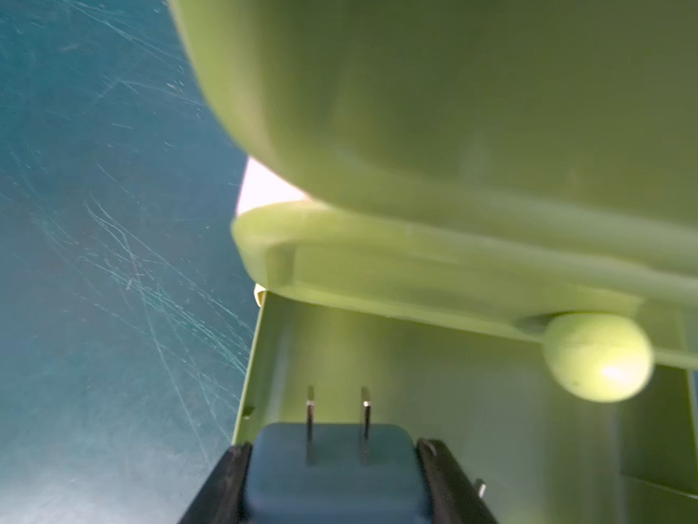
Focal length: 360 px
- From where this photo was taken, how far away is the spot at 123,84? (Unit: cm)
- 22.6 centimeters
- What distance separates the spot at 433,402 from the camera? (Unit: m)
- 0.197 meters
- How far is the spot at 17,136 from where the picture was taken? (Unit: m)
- 0.200 meters
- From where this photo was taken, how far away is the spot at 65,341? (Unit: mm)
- 172 millimeters
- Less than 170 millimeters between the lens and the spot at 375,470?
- yes
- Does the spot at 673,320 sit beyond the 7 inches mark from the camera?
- no
